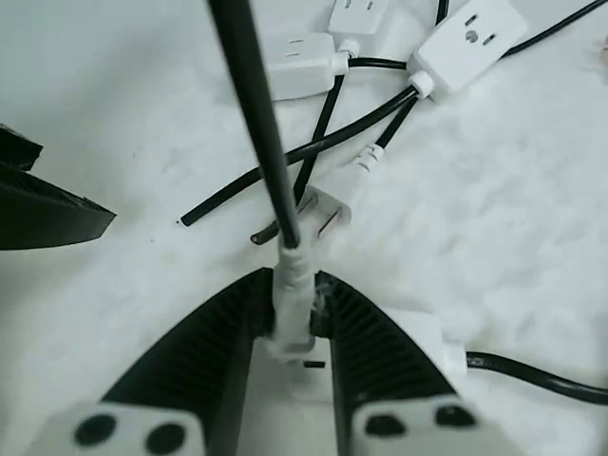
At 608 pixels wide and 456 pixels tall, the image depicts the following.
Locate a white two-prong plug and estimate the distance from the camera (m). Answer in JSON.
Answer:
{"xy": [291, 313], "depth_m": 0.123}

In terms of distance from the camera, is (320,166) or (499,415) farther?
(320,166)

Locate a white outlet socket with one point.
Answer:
[423,347]

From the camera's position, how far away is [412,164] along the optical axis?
19.2cm

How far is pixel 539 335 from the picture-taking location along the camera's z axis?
148mm

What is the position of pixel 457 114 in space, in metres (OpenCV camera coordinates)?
(0.069, -0.054, 0.204)

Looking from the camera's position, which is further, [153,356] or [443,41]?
[443,41]

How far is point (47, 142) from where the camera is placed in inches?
9.30

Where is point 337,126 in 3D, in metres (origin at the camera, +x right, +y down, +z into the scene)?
(0.013, -0.050, 0.211)

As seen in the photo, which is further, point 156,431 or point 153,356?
point 153,356

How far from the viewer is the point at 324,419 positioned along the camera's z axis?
0.472ft

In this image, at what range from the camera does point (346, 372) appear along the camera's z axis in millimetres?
94

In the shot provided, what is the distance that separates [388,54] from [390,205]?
9.8 centimetres

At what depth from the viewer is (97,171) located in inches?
8.62

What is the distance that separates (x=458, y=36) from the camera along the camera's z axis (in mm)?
198

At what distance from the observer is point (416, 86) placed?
0.199 meters

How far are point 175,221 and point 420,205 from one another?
10.9 centimetres

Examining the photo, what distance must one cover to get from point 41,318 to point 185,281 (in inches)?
2.45
